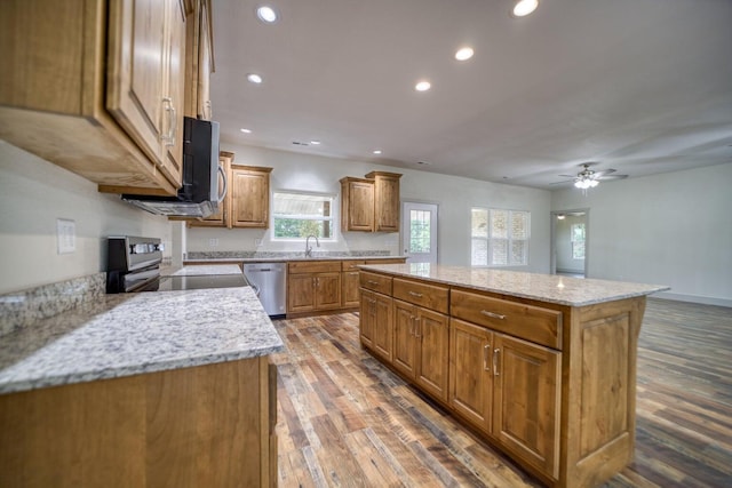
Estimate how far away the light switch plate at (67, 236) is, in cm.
104.1
